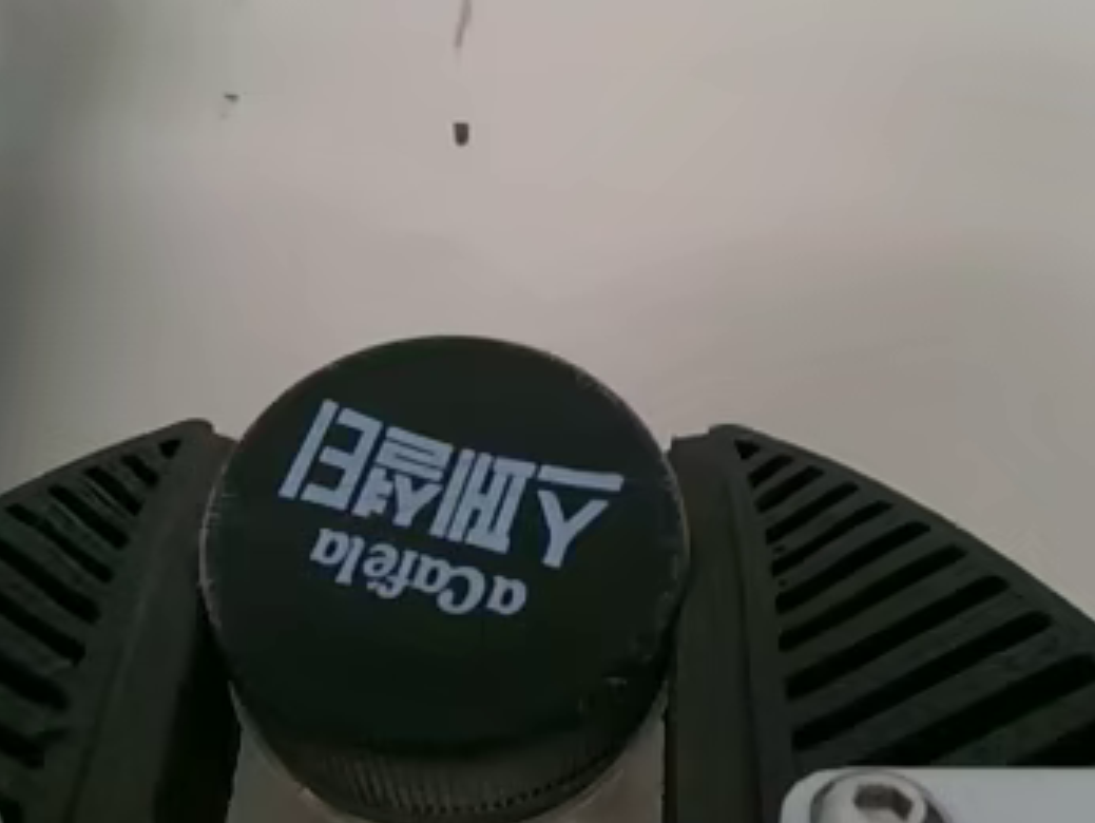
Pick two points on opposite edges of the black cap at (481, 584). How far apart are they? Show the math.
True size ≈ 3.8 cm
Endpoints: (204, 584), (682, 584)
Apparent size = 682 − 204 = 478 px
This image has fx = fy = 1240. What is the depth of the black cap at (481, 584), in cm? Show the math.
Distance from the camera = focal length × true size / apparent size = 1240 × 3.8 / 478 = 9.9 cm
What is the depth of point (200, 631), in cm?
9.7
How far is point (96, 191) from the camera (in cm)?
29.5
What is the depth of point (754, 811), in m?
0.077
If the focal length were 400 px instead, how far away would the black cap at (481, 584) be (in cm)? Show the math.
Distance from the camera = focal length × true size / apparent size = 400 × 3.8 / 478 = 3.2 cm
